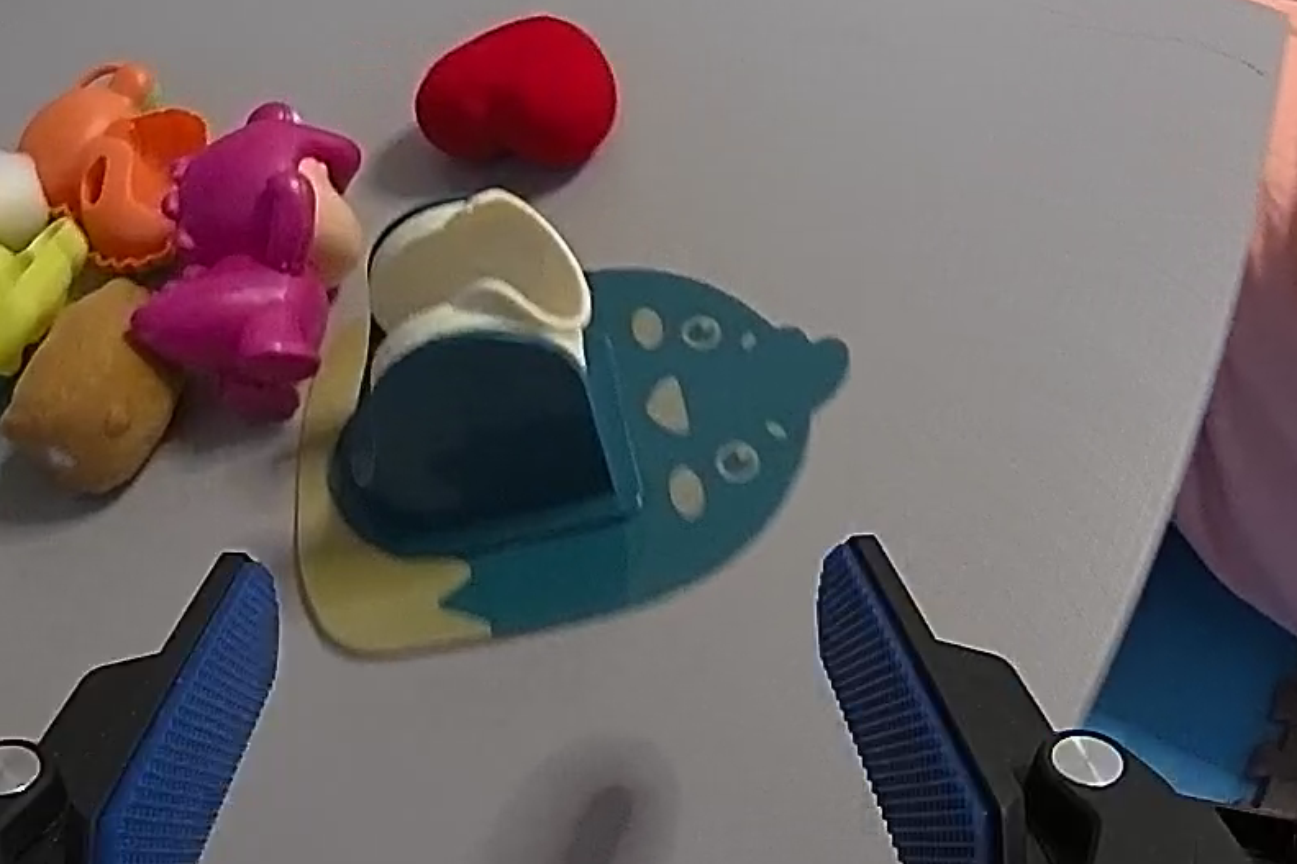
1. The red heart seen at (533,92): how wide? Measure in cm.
Roughly 4.7 centimeters
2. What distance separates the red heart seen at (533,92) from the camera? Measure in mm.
Roughly 225 millimeters
